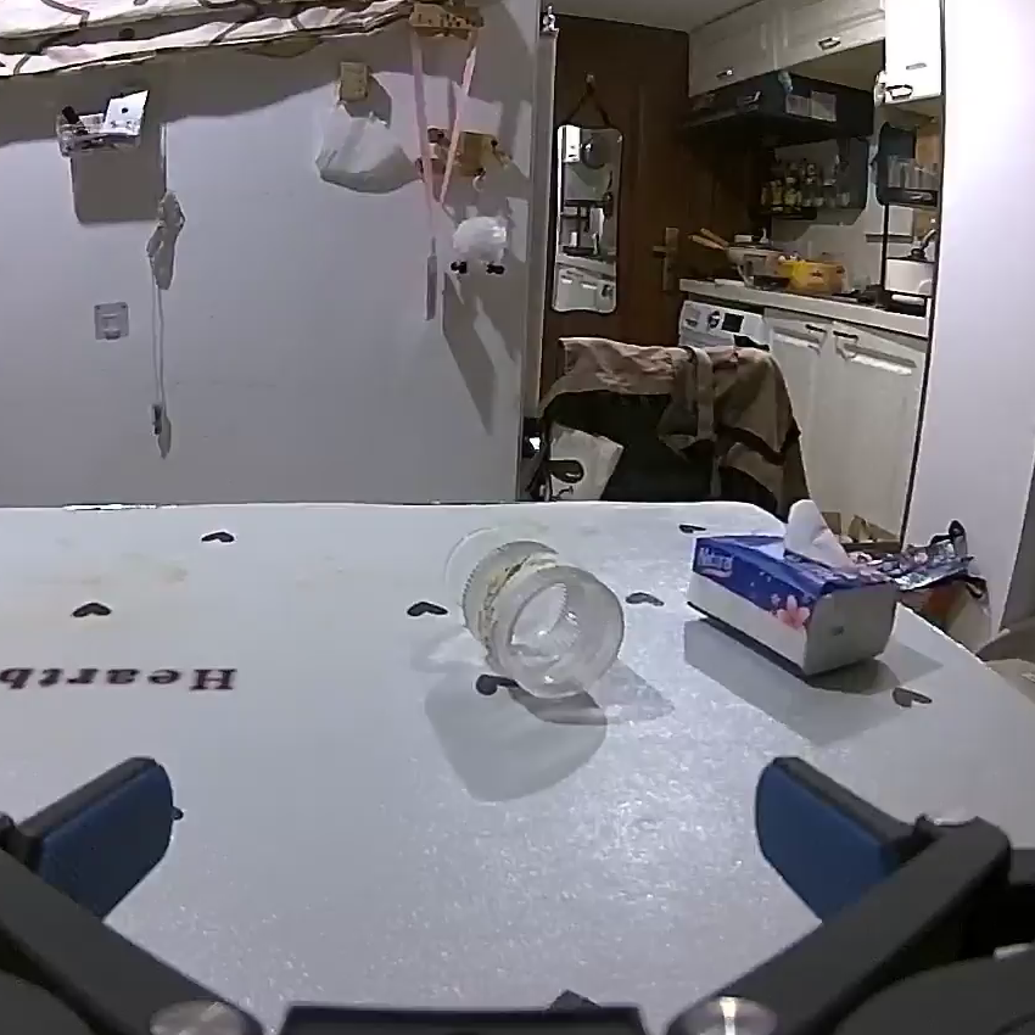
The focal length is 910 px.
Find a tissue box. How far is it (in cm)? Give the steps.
Location: (813, 616)
Endpoints: (769, 650), (804, 560)
Size in pixels = √((804 - 769)² + (650 - 560)²) = 97 px
Real size ≈ 6.0 cm
Depth = focal length · real size / size in pixels = 910 · 6.0 / 97 = 56.3 cm
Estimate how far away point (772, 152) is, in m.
3.327
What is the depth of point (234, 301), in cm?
133.8
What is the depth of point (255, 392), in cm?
138.6
